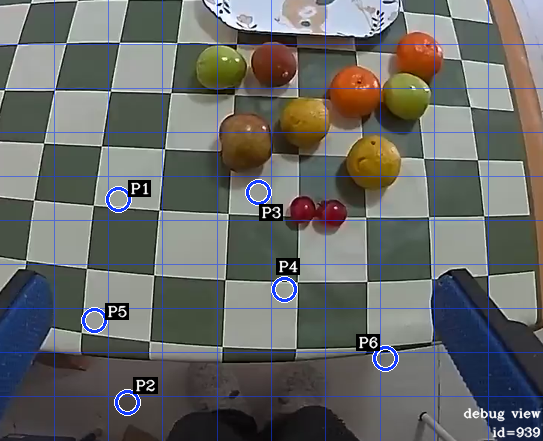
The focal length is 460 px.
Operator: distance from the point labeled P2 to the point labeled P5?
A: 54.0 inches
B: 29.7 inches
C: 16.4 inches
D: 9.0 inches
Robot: B: 29.7 inches
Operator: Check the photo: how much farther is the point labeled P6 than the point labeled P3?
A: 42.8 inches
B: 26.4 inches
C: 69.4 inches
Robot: B: 26.4 inches
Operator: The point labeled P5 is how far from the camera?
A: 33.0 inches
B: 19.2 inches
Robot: B: 19.2 inches
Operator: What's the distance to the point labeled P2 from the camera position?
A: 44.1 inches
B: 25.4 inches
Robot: A: 44.1 inches
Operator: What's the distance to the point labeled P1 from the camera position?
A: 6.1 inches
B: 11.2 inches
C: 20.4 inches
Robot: C: 20.4 inches
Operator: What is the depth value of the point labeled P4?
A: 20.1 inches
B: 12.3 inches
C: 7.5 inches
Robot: A: 20.1 inches
